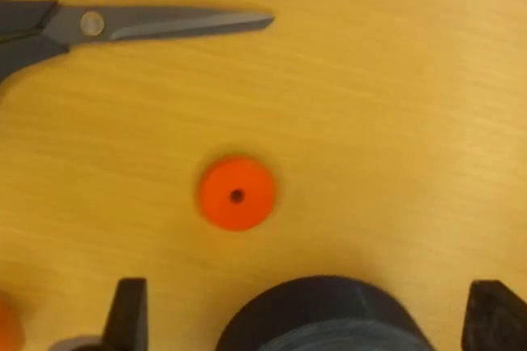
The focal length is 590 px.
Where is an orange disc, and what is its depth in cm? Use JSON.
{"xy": [238, 187], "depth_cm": 29.0}
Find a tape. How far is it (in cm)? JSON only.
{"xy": [321, 321], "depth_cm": 27.3}
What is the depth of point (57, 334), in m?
0.327
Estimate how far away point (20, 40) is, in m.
0.266
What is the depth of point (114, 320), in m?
0.132
